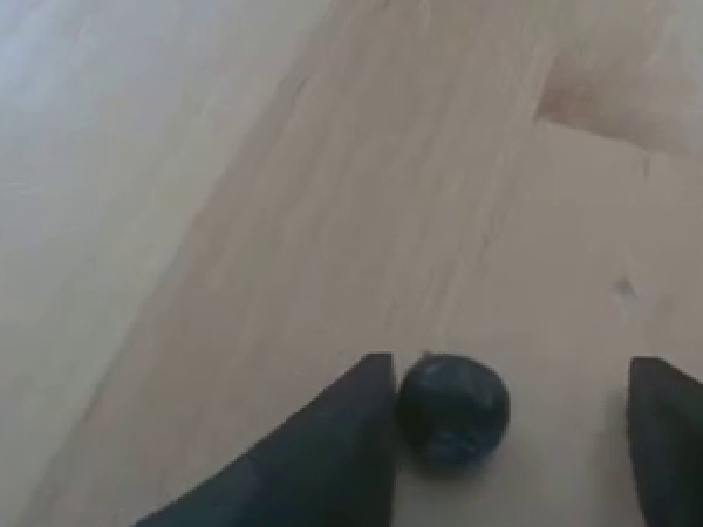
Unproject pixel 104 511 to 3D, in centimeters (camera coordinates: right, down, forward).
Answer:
(-3.1, 3.2, 9.9)

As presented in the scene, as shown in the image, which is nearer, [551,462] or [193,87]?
[551,462]

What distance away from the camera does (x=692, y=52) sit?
0.13 m

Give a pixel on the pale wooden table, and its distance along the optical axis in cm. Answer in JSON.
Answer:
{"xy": [111, 176], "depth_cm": 12.8}

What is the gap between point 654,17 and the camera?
0.455ft

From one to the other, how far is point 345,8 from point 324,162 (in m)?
0.04

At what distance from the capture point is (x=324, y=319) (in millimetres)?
111

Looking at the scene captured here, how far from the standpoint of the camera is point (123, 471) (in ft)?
0.33

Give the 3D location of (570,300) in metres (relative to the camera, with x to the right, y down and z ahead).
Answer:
(0.032, 0.005, 0.107)

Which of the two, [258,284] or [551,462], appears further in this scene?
[258,284]

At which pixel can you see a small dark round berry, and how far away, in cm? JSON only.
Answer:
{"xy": [453, 408], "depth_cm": 9.4}

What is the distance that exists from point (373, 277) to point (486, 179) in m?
0.03

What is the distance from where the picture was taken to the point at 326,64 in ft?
0.43

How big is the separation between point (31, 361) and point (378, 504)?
0.05 metres

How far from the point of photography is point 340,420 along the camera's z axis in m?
0.09

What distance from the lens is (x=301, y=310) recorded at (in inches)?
4.42

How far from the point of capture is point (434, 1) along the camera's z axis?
0.14 meters

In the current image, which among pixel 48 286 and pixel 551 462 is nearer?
pixel 551 462

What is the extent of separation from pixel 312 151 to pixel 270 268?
0.02m
